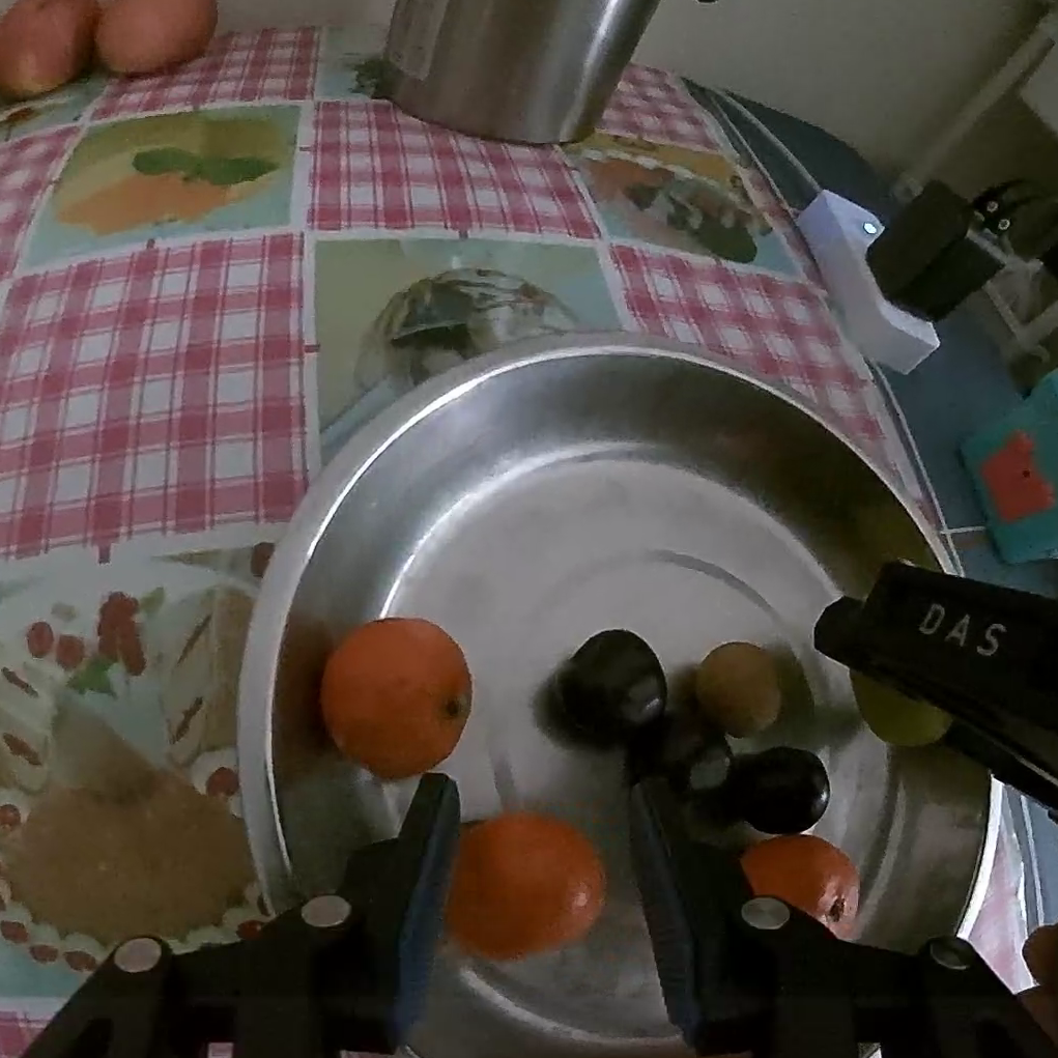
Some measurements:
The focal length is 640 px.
**Which object has less sideways clearance from the picture's left border, the green fruit near (897, 719) or the orange fruit near (397, 691)?**
The orange fruit

**Rotate this picture by 180°. Which side is the green fruit near (897, 719) on relative to the orange fruit near (397, 691), left or right?**
Left

